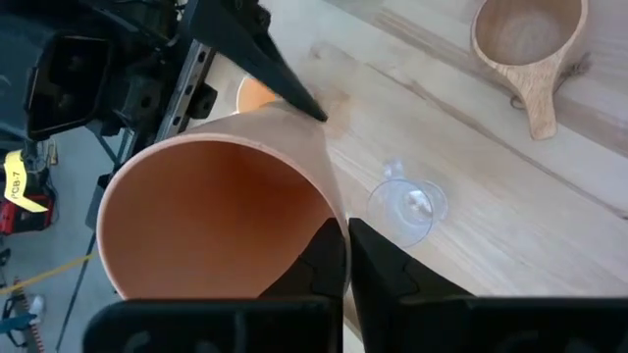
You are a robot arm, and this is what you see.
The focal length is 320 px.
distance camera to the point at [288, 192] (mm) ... 187
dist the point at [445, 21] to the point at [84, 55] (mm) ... 371
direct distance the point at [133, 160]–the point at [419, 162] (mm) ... 356
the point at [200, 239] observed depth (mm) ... 140
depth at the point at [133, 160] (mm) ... 94
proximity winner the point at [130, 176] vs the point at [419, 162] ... point at [130, 176]
